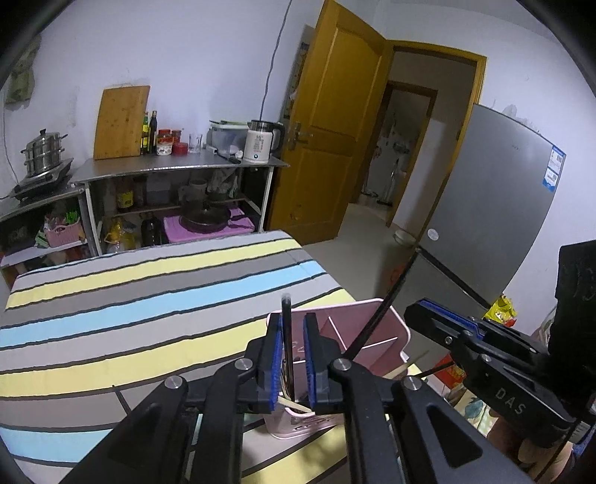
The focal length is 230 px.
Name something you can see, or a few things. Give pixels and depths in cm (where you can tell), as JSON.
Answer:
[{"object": "striped tablecloth", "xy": [131, 317], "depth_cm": 29.3}, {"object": "grey fridge", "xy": [495, 208]}, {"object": "kettle", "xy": [260, 141], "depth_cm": 107.8}, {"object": "pink utensil caddy", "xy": [354, 317], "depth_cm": 25.4}, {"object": "black chopstick", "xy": [287, 328]}, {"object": "open yellow door", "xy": [327, 122], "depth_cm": 134.2}]

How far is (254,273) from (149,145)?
3.940 ft

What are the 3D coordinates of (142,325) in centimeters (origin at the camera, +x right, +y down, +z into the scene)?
(-23.9, 10.3, 29.0)

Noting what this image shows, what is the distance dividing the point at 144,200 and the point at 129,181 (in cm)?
16.9

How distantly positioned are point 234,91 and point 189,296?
1446mm

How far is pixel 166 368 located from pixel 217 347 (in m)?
0.084

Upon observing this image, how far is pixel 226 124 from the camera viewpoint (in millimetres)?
1112

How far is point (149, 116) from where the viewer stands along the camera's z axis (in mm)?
954

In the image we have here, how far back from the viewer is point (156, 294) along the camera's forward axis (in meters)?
0.346

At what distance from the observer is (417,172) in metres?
2.408

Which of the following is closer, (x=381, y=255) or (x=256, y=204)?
(x=256, y=204)

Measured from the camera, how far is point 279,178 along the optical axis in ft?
4.626

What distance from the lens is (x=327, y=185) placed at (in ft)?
5.657

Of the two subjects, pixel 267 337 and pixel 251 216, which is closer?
pixel 267 337

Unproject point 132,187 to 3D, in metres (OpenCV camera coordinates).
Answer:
(-0.966, -0.434, 1.061)

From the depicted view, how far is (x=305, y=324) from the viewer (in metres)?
0.112

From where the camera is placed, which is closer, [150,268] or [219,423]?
[219,423]

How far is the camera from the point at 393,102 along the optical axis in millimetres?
2633
